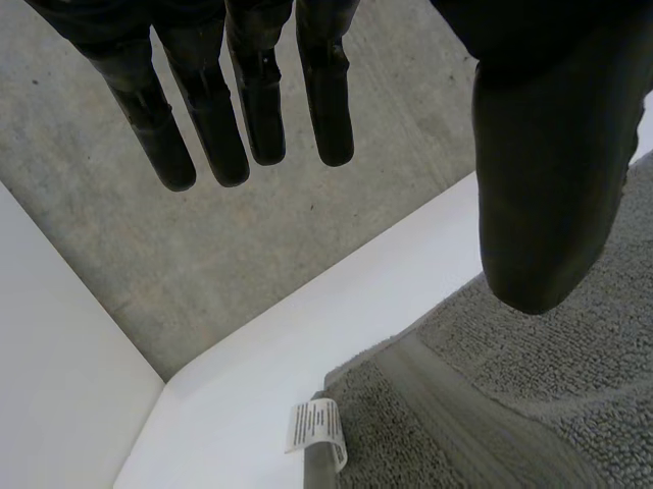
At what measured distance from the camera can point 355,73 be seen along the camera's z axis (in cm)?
62.7

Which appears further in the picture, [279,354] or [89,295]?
[89,295]

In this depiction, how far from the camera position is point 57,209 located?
0.594 meters

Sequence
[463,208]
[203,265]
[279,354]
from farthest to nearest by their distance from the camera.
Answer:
[203,265]
[463,208]
[279,354]

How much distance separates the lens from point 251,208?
63.5 cm

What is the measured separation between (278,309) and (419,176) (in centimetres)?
31.8

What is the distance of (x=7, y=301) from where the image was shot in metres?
0.445

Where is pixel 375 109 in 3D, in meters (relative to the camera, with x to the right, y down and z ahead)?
(0.078, -0.222, 0.641)

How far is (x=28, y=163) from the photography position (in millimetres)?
579

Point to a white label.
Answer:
[315,433]

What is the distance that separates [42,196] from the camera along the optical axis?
0.588 meters

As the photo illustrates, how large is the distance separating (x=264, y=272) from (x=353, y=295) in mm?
203

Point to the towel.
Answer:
[531,409]

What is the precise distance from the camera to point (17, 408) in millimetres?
373

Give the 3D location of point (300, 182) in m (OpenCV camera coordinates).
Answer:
(-0.043, -0.104, 0.640)

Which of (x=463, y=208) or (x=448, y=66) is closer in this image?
(x=463, y=208)

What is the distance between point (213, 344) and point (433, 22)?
62.9cm

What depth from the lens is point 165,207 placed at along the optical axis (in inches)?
24.25
